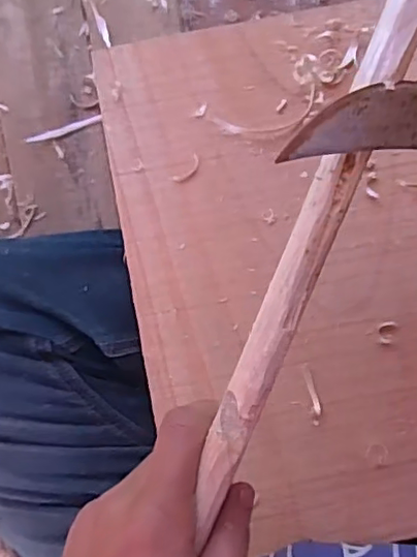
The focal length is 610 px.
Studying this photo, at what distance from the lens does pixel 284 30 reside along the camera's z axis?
15.22 inches

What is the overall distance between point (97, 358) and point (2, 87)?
32.2cm

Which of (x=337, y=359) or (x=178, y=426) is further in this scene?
(x=337, y=359)

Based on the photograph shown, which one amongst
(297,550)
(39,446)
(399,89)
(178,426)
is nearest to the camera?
(399,89)

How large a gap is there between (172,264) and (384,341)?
13.9 cm

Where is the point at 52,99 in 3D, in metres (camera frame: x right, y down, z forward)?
(-0.143, -0.164, 0.581)

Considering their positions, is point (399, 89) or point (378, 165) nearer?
point (399, 89)

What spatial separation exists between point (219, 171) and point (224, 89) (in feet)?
0.170

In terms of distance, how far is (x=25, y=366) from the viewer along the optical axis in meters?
0.370

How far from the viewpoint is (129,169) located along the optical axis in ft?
1.258

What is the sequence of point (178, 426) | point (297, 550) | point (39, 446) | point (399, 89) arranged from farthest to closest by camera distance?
point (39, 446) → point (297, 550) → point (178, 426) → point (399, 89)

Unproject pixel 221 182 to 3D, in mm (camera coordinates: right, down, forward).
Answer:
(8, -60, 383)

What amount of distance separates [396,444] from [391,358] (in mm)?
53

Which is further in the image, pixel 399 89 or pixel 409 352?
pixel 409 352

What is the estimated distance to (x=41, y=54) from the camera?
0.574m

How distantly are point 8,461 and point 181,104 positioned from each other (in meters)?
0.247

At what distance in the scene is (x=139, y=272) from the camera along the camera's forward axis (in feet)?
1.247

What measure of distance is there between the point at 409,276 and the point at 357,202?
5.6cm

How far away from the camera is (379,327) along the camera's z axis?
0.367 metres

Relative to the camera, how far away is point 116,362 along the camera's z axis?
39.0 cm

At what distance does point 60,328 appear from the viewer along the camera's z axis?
376 mm

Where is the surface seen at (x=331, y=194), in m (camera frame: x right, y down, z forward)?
(0.046, -0.031, 0.225)

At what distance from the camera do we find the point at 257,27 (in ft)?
1.280
